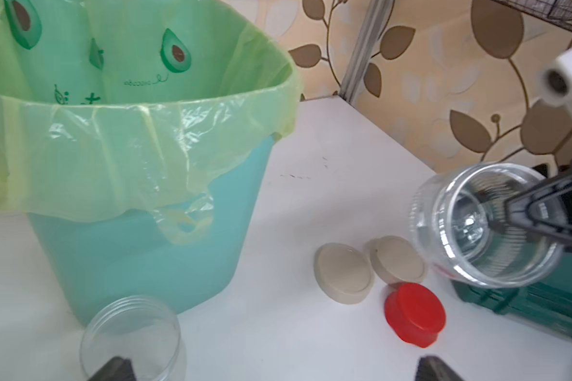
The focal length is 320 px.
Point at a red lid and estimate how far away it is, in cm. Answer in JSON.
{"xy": [413, 310], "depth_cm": 39.8}
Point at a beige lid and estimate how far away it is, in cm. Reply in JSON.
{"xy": [342, 268], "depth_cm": 43.9}
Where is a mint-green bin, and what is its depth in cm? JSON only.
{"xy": [110, 260], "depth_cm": 24.2}
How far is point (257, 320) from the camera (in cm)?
37.7
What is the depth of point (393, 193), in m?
0.61
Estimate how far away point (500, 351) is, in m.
0.42
